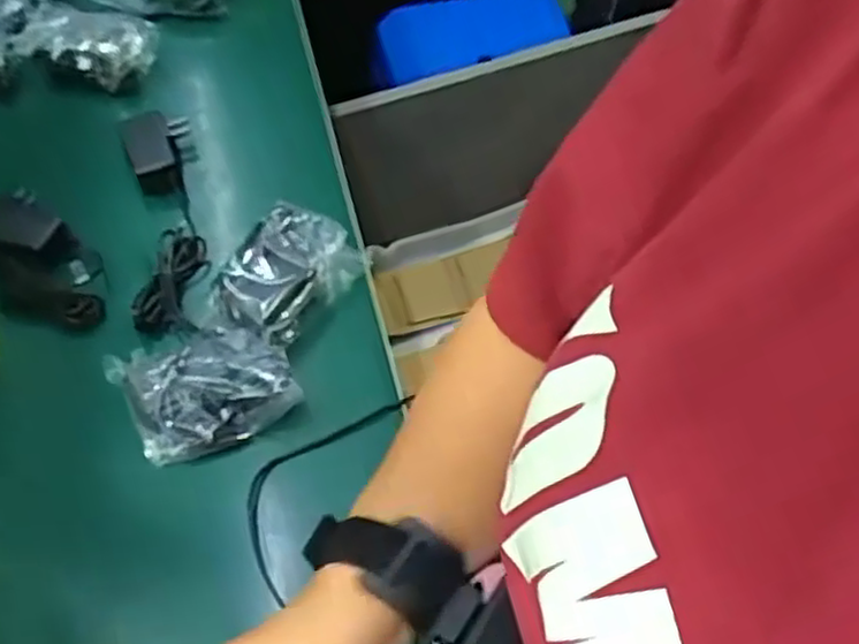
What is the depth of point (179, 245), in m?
0.68
